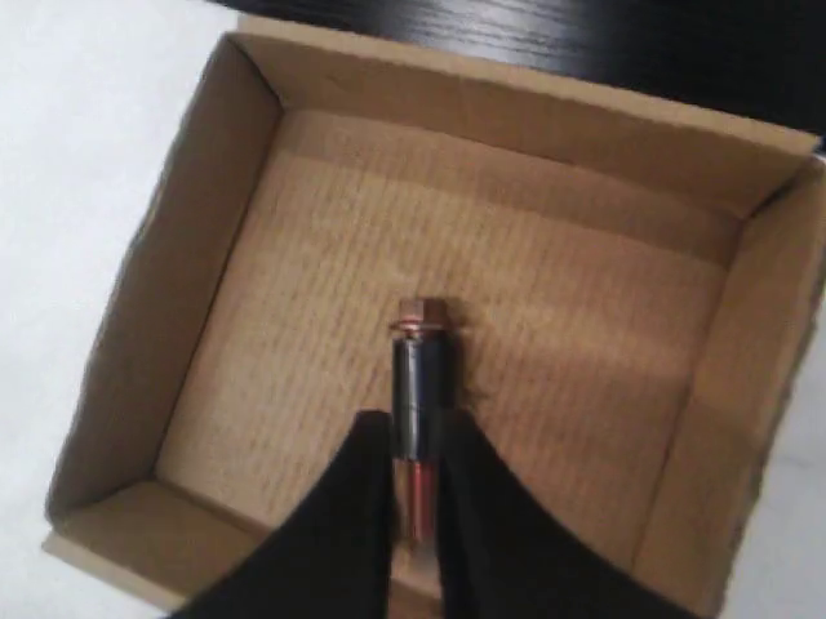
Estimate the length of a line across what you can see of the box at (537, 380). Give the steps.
Actual size ≈ 17.2 cm
Edges: (115, 287), (773, 432)
Size in pixels = √((773 − 115)² + (432 − 287)²) = 674 px
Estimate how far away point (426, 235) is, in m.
0.20
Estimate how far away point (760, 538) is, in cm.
18.3
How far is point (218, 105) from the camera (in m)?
0.19
